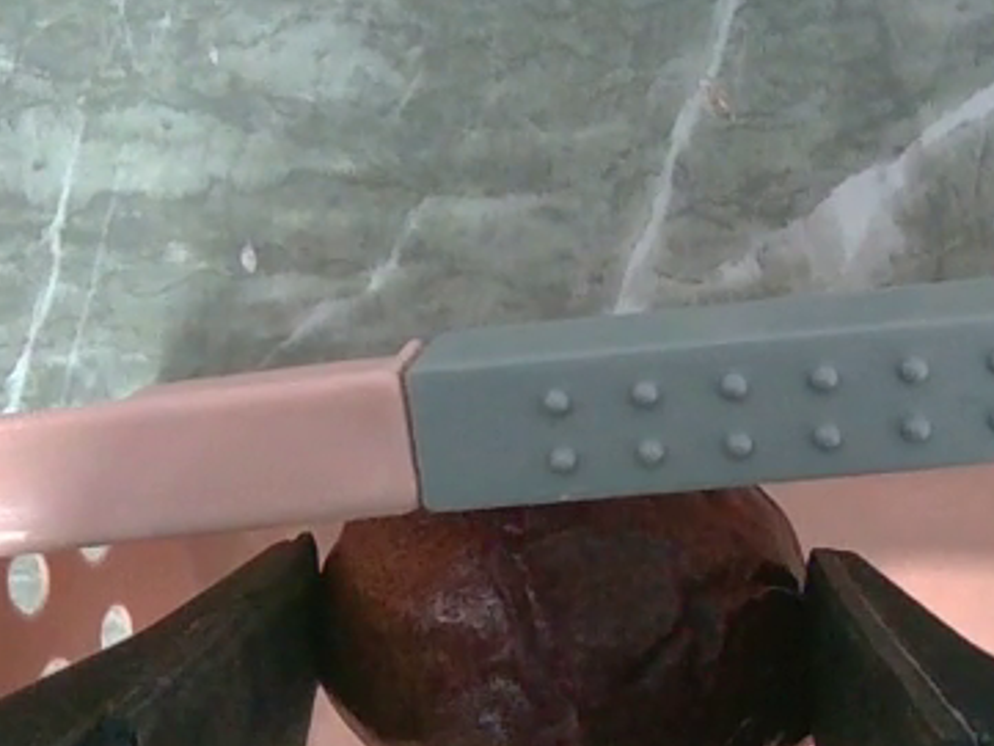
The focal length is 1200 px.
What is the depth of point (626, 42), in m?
0.159
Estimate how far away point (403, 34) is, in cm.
15.8
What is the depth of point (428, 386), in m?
0.085
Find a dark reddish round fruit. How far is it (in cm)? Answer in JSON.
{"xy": [565, 656], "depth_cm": 12.3}
